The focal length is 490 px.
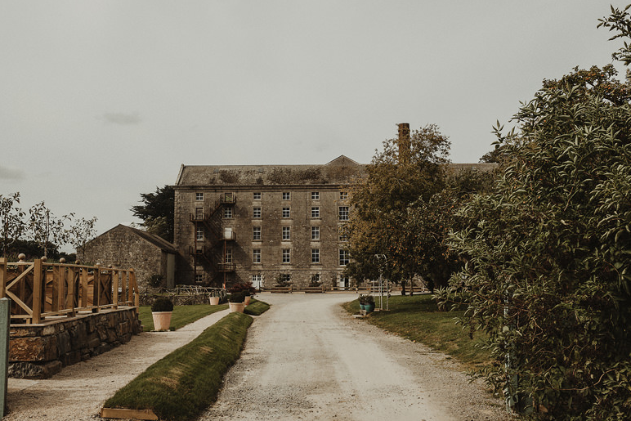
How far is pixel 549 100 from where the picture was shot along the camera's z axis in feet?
20.0

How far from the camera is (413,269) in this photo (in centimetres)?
2352

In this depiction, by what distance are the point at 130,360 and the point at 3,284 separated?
409cm

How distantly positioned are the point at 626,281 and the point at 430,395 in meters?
4.98

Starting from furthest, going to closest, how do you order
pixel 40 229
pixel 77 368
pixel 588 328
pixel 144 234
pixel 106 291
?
pixel 144 234
pixel 40 229
pixel 106 291
pixel 77 368
pixel 588 328

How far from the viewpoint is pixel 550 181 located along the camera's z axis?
5.71m

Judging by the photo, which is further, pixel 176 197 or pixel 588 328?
pixel 176 197

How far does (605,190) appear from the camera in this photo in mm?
4707

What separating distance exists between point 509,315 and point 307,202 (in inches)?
2026

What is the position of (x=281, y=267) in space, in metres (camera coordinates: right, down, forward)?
(-3.91, 6.58, 56.42)

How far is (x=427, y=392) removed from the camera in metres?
9.32

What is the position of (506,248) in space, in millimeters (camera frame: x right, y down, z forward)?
(2386, 471, 6190)

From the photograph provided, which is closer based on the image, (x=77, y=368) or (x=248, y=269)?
(x=77, y=368)

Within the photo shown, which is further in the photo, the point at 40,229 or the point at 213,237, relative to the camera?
the point at 213,237

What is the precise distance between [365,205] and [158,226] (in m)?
43.5

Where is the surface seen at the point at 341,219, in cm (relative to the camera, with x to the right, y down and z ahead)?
(297, 105, 5697)

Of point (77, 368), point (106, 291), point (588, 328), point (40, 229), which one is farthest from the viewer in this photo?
point (40, 229)

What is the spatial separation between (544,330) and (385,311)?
892 inches

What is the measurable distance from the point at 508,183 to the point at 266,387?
20.2ft

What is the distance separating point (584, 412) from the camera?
226 inches

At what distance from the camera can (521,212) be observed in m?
5.98

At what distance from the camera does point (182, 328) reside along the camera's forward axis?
19.5 m

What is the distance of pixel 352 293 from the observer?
2014 inches
